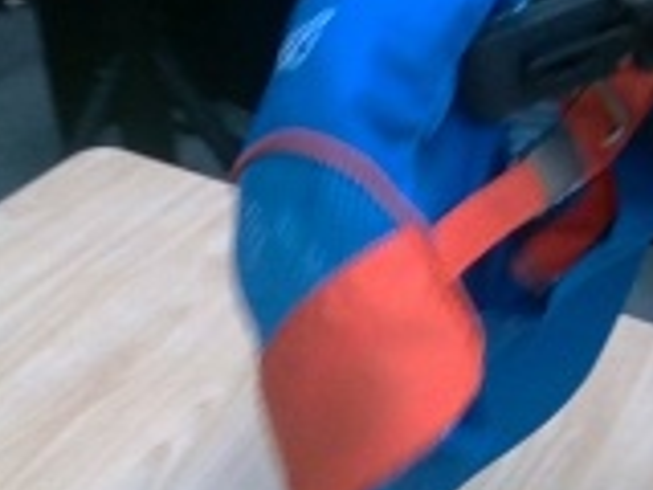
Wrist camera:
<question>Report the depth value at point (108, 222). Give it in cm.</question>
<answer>approx. 61.0 centimetres</answer>
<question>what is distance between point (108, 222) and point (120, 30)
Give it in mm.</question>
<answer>approx. 1036 millimetres</answer>
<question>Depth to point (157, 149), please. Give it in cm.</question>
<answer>approx. 173.0 centimetres</answer>
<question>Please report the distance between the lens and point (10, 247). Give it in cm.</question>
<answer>approx. 58.3 centimetres</answer>
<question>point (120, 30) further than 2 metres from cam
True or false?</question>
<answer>false</answer>
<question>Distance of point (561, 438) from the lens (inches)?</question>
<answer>approx. 18.0 inches</answer>
